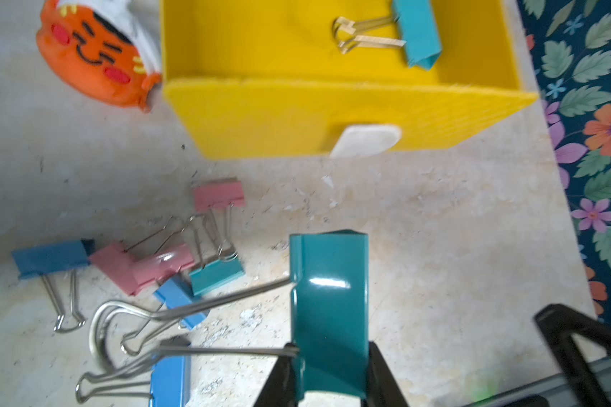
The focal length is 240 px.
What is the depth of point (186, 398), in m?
0.233
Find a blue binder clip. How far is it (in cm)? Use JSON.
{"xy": [65, 253], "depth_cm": 22.5}
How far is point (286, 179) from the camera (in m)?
0.309
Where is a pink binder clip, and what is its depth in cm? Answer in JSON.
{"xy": [130, 273], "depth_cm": 23.5}
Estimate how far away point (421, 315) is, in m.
0.326
